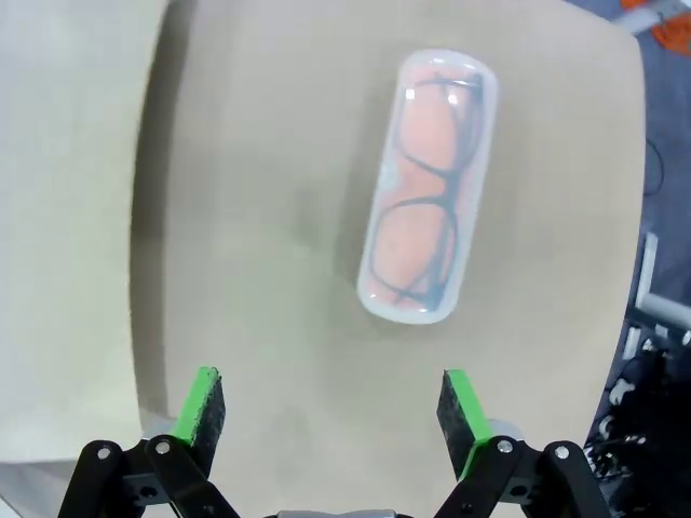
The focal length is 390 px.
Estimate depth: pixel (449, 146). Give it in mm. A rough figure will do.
226
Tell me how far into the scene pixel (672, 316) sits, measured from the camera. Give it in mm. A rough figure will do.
993
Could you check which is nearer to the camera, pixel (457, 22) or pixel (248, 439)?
pixel (457, 22)
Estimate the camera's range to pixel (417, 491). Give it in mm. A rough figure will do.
267
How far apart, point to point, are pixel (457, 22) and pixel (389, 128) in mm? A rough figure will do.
89
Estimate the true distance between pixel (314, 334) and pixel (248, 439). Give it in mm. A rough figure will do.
108
